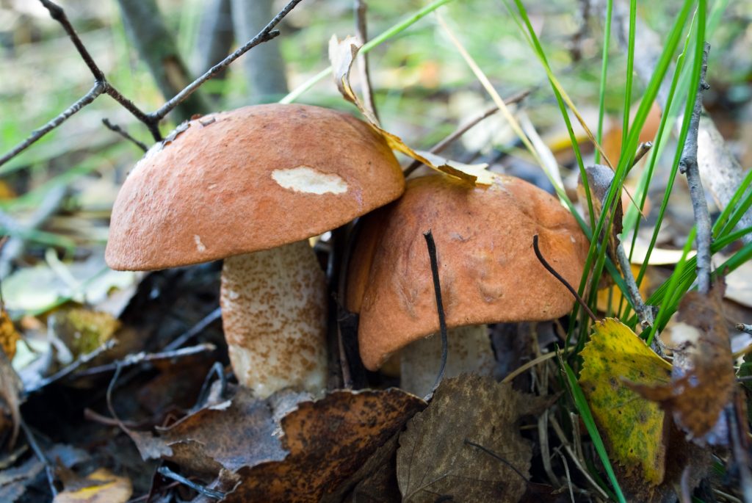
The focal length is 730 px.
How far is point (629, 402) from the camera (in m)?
0.235
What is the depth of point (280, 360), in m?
0.307
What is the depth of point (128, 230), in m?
0.255
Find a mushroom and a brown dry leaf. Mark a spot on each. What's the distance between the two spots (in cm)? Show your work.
Mushroom: at (256, 224), depth ≈ 23.7 cm
Brown dry leaf: at (327, 444), depth ≈ 23.1 cm
Gap in the image plane ≈ 7.4 cm
Depth gap = 23.7 − 23.1 = 0.6 cm
Distance = √(gap in the image plane² + depth gap²) = √(7.4² + 0.6²) = 7.4 cm
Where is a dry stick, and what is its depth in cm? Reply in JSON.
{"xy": [697, 186], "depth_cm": 22.0}
